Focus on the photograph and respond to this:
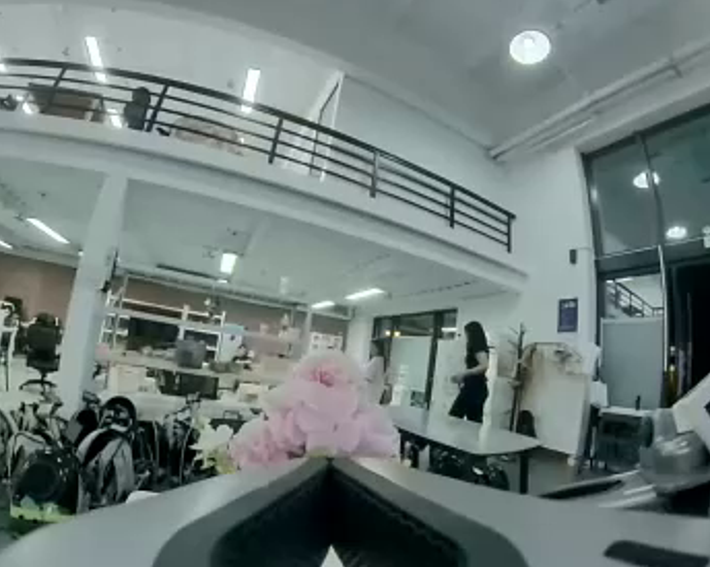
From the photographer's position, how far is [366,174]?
3.714 m

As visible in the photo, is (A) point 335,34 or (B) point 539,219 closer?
(A) point 335,34

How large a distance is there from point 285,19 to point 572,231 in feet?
15.319

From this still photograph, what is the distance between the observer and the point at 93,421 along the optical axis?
62.33 inches

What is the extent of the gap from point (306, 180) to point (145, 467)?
9.070 ft

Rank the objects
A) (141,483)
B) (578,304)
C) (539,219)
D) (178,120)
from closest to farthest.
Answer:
(141,483) < (178,120) < (578,304) < (539,219)

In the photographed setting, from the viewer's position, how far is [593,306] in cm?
353.5

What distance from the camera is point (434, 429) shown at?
160.7 centimetres

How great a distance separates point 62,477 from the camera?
2.782 feet

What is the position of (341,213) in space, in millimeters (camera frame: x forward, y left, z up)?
(3244, 136, 740)

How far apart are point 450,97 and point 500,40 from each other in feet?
3.663

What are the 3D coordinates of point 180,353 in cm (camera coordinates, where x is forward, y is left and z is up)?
(245.7, 153.8, -61.1)

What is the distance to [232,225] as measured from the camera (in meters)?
3.474

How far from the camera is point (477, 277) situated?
4.101 m

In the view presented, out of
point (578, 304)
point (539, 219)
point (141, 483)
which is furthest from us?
point (539, 219)

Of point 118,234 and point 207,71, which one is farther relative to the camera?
point 207,71

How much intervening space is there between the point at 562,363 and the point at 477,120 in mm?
3838

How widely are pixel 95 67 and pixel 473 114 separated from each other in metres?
5.170

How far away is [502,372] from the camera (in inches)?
157.04

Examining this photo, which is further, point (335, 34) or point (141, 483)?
point (335, 34)

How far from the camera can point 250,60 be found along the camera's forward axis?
4392 mm

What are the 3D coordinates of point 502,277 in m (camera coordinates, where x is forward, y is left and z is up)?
(4.212, -2.071, 0.104)

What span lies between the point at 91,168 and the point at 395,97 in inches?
156.09
